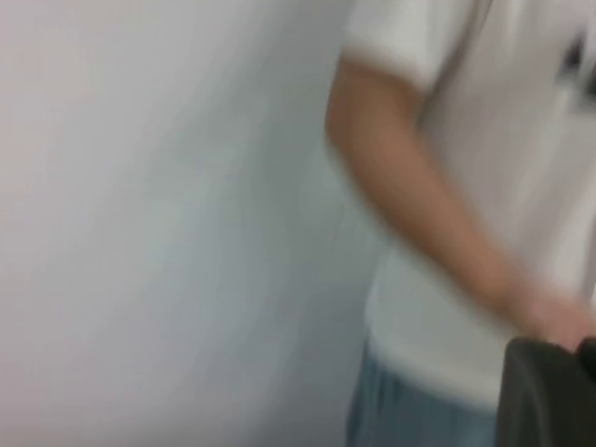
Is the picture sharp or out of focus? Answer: Blurry and out of focus
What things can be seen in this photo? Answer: A person, a pale wall, dark gripper tips
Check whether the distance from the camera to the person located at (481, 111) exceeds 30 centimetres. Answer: Yep.
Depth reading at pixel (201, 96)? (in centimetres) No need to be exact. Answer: About 78 centimetres.
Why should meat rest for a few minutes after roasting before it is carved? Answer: Resting helps the meat hold on to its juices when it is cut.
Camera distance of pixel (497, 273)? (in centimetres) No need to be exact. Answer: About 59 centimetres.
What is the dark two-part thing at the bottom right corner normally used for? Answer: Gripping and picking up objects
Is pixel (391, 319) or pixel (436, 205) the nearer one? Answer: Pixel (436, 205).
